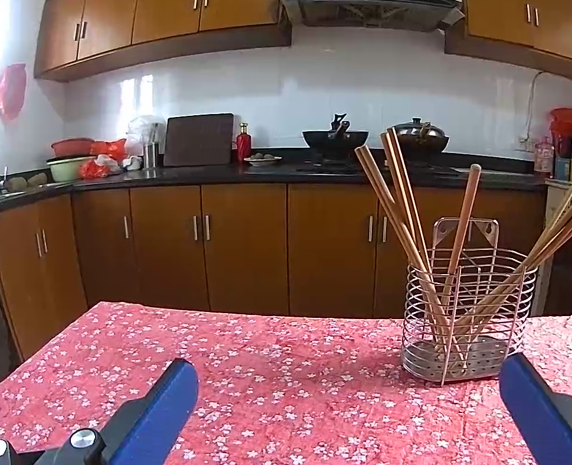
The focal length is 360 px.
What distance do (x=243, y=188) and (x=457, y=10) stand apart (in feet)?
4.382

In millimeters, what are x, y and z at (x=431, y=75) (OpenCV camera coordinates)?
(795, -913, 1828)

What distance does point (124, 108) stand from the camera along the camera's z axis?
2127mm

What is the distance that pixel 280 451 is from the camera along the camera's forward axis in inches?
10.68

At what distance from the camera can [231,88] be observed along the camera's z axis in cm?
201.3

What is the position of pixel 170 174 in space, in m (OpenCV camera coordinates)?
(-0.569, -0.285, 1.703)

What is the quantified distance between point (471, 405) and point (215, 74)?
2130 mm

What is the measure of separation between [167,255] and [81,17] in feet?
5.132

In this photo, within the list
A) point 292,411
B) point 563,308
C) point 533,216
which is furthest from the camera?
point 533,216

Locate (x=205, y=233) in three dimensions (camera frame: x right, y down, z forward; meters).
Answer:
(-0.361, 0.002, 1.596)

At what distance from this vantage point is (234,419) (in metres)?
0.312

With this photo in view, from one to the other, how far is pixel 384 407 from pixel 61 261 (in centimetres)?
178.3

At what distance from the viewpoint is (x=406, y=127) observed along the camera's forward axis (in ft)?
5.250

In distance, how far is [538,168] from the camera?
1753mm

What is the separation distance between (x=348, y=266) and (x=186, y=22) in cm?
145.6

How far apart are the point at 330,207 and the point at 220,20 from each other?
3.565 feet

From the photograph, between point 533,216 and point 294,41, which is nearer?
point 533,216

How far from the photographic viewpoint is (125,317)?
20.18 inches

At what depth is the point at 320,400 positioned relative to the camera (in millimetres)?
338

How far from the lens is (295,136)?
201.8 cm

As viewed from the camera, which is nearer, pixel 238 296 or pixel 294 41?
pixel 238 296

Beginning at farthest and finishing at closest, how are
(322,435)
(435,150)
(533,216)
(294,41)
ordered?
1. (294,41)
2. (435,150)
3. (533,216)
4. (322,435)

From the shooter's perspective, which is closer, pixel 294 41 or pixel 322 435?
pixel 322 435
